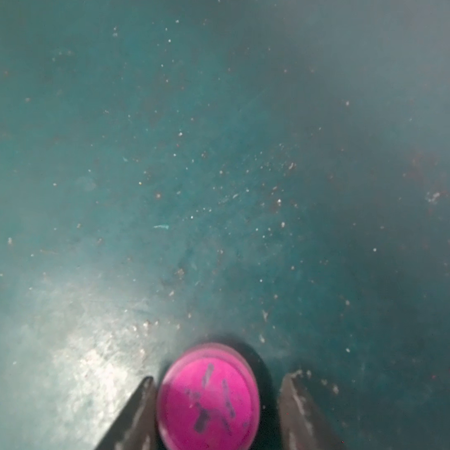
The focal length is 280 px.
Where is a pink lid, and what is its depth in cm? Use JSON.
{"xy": [209, 397], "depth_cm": 8.7}
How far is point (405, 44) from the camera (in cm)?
13.5
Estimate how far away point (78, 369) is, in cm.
10.3
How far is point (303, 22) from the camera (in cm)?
14.1
